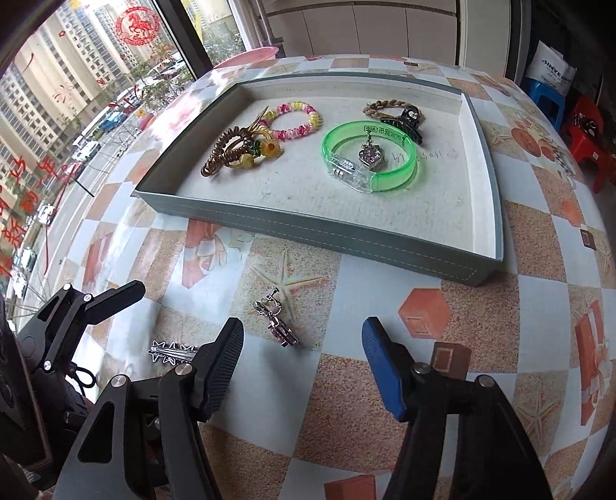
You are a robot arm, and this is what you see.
> Give the range difference of point <302, 177> relative to point <424, 212>. [millimetres] Leave out the unit.
34
> Camera distance of point <288, 65>? [millimetres] Leave out the unit.
329
> Could you estimate how far point <402, 275> is from the camera? [millimetres] Leave out the unit.
132
> Say whether point <414, 309> is located less than 55 mm from the camera that shot this. (Y/N)
N
> camera to point <399, 114> distance pls
[millimetres] Leave out the unit.
194
> What is the true 3D distance from point <414, 309> to point <288, 65>? [millimetres] Leave out the unit.
456
> How far into the scene is point <329, 228>, counting from the camera? [millimetres] Leave out the unit.
121
